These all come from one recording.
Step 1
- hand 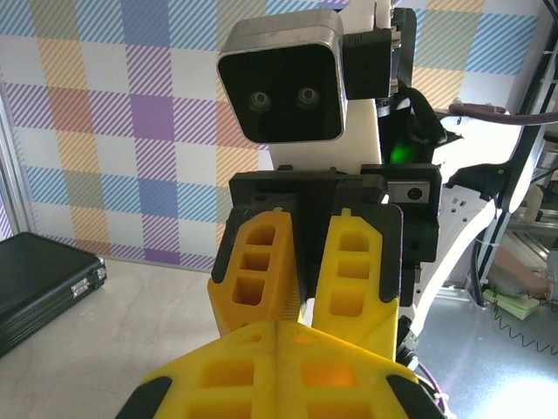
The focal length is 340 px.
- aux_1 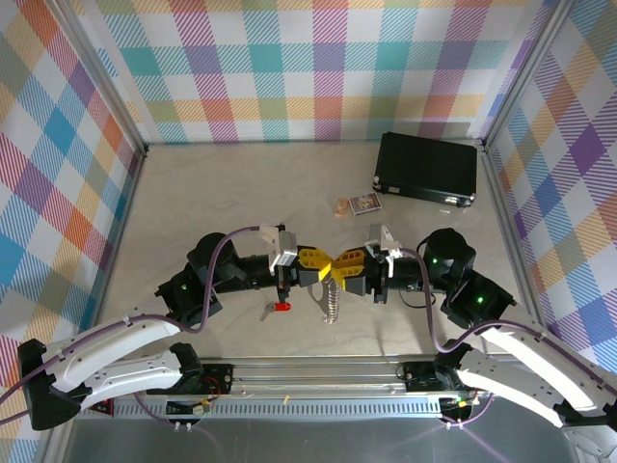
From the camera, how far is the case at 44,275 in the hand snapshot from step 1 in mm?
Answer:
569 millimetres
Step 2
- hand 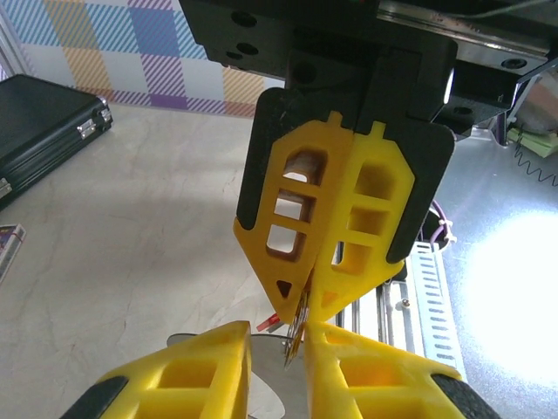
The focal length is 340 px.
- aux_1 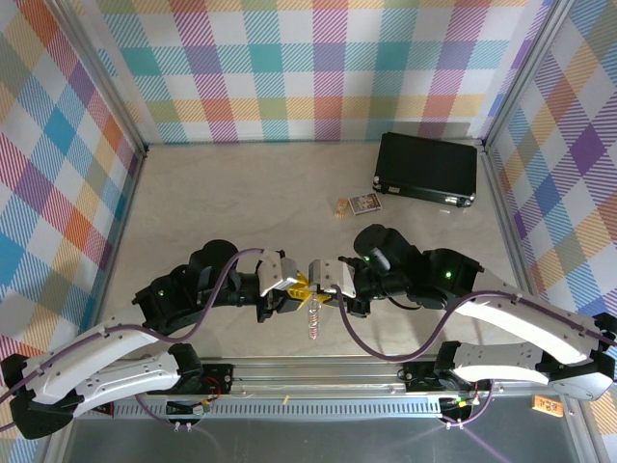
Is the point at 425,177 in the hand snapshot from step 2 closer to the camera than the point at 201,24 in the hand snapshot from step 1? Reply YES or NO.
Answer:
YES
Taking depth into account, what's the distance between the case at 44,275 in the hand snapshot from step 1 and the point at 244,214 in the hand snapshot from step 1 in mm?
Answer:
580 millimetres
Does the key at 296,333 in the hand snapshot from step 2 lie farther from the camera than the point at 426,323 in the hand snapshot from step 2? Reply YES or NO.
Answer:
NO
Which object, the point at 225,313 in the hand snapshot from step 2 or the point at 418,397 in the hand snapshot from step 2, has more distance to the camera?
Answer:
the point at 225,313 in the hand snapshot from step 2
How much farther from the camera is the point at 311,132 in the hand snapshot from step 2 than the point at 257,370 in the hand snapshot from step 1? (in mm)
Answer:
21 millimetres
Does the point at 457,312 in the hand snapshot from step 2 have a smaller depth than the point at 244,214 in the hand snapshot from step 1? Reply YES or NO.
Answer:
NO
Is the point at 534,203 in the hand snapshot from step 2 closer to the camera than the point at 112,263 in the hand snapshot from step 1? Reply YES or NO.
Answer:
YES
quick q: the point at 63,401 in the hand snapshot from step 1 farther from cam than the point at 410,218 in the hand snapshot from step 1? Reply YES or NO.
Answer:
YES
